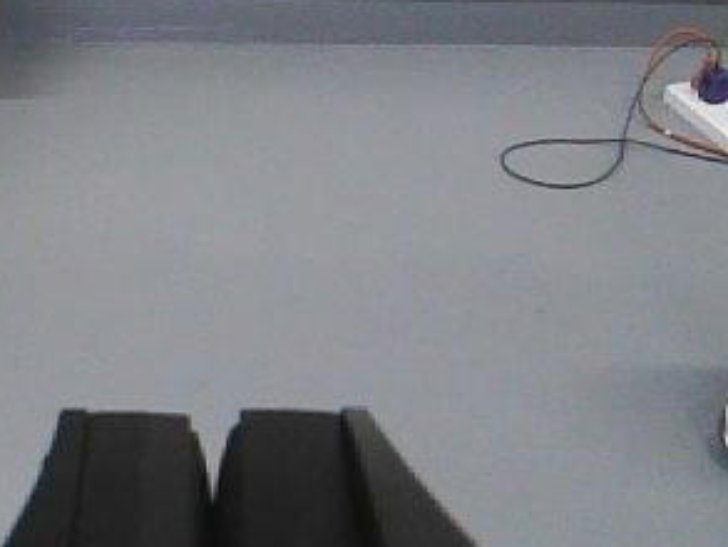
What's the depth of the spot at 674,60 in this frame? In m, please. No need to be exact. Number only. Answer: 2.3
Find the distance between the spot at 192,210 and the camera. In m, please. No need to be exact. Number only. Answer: 1.8
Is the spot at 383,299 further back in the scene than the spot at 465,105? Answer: nope
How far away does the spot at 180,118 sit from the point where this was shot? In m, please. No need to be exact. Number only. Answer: 2.1
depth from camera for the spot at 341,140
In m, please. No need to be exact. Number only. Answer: 2.0
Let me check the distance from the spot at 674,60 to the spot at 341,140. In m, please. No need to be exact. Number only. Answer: 0.7
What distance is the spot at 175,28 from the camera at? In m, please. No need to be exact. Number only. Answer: 2.3
